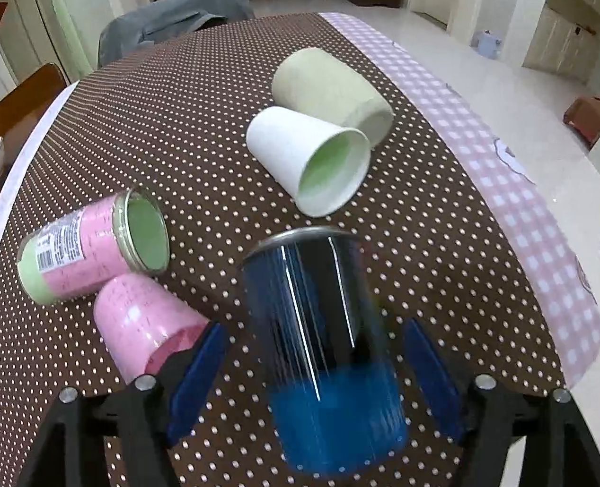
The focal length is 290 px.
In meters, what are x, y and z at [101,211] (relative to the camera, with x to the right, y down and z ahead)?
(-0.135, -0.022, 0.164)

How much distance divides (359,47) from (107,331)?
515mm

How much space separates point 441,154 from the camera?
25.9 cm

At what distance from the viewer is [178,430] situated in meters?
0.063

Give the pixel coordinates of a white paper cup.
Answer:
(311, 164)

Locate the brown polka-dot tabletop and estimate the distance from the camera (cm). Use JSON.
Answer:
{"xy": [197, 131], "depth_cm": 30.0}

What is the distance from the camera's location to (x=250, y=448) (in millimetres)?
149

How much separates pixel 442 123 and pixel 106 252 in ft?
1.162

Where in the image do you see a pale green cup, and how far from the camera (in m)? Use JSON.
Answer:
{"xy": [330, 88], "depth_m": 0.223}

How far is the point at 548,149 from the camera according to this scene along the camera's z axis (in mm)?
1383

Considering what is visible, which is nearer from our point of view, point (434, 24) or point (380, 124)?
point (380, 124)

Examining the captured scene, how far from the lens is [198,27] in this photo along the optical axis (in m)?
0.633

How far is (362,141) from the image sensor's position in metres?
0.208

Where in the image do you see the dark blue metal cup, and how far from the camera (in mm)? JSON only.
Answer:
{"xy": [327, 348], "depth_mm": 106}

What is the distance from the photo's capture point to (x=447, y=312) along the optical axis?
186mm

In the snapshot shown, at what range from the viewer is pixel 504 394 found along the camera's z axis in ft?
0.196

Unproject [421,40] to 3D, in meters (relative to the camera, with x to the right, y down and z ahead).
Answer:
(1.131, -1.952, 2.113)

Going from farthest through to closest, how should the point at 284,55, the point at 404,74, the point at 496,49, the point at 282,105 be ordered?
the point at 496,49 → the point at 284,55 → the point at 404,74 → the point at 282,105

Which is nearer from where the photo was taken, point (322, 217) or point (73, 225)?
point (73, 225)

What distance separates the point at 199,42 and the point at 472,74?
2338 mm

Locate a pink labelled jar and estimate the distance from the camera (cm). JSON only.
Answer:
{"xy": [92, 249], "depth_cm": 15.9}

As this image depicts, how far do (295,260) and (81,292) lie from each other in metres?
0.179

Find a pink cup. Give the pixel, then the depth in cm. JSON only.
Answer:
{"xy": [145, 324], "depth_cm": 13.5}
